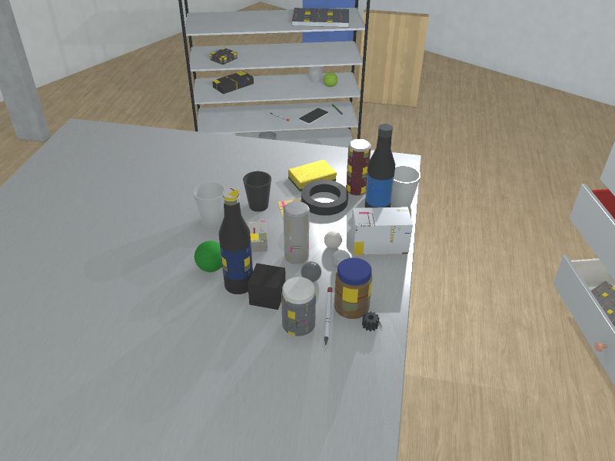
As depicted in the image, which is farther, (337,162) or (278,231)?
(337,162)

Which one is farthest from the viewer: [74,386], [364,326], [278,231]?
[278,231]

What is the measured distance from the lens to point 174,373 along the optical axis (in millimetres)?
1052

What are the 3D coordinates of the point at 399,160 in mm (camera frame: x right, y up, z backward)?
(245, 185, -1587)

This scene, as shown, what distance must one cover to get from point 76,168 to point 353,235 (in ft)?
2.51

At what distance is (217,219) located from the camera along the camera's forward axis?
4.428ft

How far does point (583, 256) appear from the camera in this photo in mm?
2310

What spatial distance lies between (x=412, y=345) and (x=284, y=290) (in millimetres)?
1012

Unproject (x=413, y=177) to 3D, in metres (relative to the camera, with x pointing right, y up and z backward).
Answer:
(0.254, 0.126, -1.421)

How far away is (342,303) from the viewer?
1.13 metres

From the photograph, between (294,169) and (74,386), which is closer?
(74,386)

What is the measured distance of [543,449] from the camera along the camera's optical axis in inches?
66.06

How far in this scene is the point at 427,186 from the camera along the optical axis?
266.4 cm

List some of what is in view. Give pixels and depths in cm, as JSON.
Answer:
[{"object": "cup", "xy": [404, 190], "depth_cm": 138.3}, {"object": "ball", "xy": [333, 240], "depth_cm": 128.4}, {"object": "bottle", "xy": [380, 170], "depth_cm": 130.1}]

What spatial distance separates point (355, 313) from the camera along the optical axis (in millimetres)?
1135

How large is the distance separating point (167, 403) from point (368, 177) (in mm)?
646

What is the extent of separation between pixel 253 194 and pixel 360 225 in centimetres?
27.8

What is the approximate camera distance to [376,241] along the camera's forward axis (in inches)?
50.16
